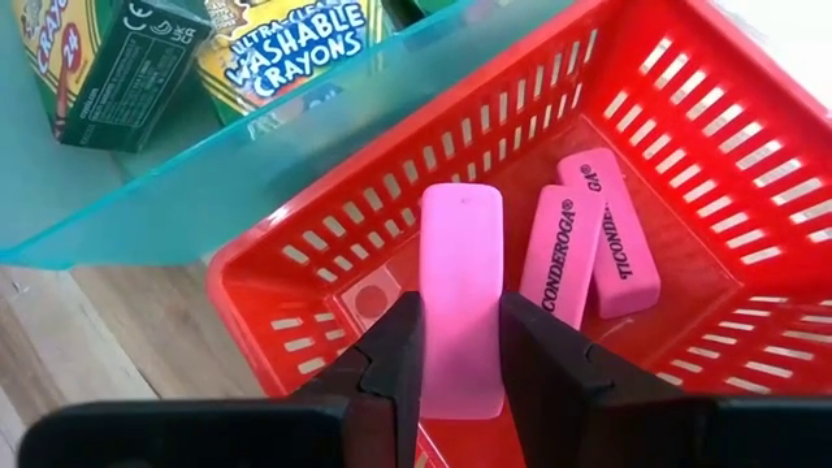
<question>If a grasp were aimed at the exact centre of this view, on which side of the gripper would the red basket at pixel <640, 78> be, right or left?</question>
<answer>Right</answer>
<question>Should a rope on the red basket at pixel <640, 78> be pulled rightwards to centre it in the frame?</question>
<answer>No</answer>
